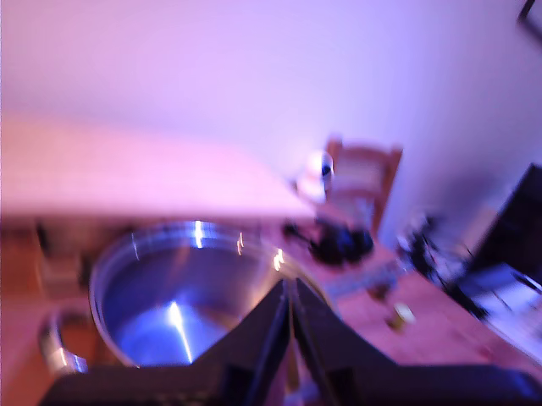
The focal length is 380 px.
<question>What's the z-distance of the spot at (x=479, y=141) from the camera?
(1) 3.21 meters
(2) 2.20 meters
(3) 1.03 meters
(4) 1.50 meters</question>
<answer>(4)</answer>
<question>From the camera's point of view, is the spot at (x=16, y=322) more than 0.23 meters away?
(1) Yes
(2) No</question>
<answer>(1)</answer>
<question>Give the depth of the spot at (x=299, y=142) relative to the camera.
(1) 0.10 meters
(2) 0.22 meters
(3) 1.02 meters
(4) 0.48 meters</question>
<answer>(3)</answer>
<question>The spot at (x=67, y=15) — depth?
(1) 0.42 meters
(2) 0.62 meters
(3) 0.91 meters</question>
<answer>(2)</answer>
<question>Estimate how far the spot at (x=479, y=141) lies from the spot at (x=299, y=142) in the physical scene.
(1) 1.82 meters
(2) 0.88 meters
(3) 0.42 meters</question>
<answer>(2)</answer>
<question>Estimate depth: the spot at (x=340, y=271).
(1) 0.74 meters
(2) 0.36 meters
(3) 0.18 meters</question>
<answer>(1)</answer>
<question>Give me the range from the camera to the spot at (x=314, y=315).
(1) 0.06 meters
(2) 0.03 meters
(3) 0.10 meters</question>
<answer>(3)</answer>
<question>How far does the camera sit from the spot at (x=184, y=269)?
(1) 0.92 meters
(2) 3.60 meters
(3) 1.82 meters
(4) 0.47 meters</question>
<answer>(4)</answer>
